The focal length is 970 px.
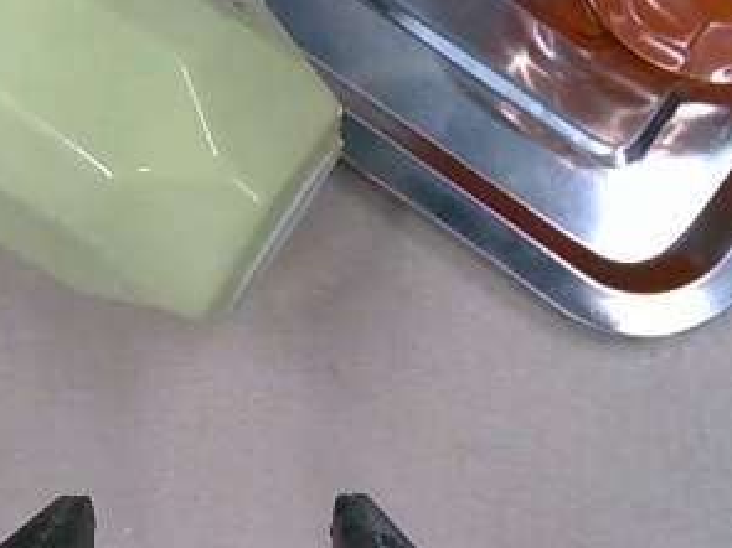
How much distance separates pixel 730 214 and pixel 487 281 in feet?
0.215

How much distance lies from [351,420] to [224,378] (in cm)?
3.6

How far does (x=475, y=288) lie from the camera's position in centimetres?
26.3

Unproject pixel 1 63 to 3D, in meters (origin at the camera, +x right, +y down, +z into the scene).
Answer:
(-0.069, -0.040, 0.181)

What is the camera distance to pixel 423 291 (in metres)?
0.263

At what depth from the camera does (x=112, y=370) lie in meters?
0.254

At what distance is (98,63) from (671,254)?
0.520ft

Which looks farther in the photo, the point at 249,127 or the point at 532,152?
the point at 532,152

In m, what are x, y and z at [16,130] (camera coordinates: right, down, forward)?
(-0.068, -0.028, 0.184)

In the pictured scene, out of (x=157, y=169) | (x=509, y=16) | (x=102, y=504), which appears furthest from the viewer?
(x=509, y=16)

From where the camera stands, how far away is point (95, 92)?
0.185m

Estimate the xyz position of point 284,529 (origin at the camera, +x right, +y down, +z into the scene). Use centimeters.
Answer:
(-2.2, 6.8, 25.2)

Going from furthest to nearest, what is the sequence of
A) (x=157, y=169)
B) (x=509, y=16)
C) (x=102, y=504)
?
(x=509, y=16), (x=102, y=504), (x=157, y=169)

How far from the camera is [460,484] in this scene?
0.256 meters

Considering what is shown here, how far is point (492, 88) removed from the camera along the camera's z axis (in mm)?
270

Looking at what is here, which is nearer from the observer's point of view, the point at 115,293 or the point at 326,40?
the point at 115,293

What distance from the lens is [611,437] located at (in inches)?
10.26

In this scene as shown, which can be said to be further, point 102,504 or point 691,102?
point 691,102

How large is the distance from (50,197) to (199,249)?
0.103 ft

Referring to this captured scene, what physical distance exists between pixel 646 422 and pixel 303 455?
0.091 m

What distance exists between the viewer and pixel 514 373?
261mm

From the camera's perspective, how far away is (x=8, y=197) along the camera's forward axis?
0.630 feet

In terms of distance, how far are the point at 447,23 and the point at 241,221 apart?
10.7 centimetres
